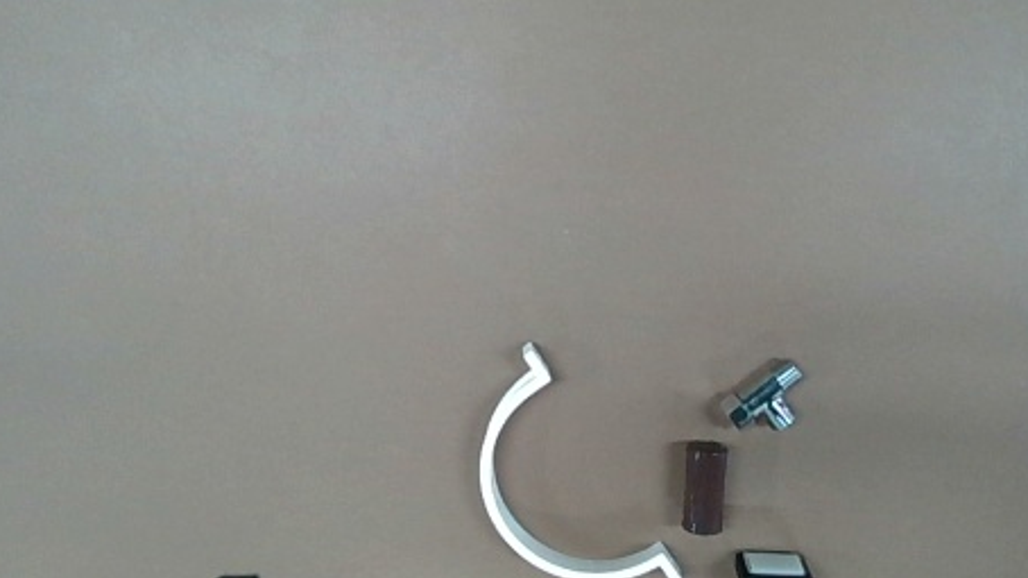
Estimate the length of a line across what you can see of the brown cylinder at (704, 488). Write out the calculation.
Physical size ≈ 6.4 cm
Endpoints: (702, 534), (706, 443)
Size in the image = √((706 − 702)² + (534 − 443)²) = 91 px
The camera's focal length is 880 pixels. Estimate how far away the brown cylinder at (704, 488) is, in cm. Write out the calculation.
Depth = focal length × physical size ÷ size in the image = 880 × 6.4 ÷ 91 = 61.9 cm
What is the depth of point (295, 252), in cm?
61.6
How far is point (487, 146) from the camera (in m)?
0.606
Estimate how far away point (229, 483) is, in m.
0.639
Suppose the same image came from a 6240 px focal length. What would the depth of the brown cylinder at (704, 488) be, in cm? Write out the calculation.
Depth = focal length × physical size ÷ size in the image = 6240 × 6.4 ÷ 91 = 438.9 cm
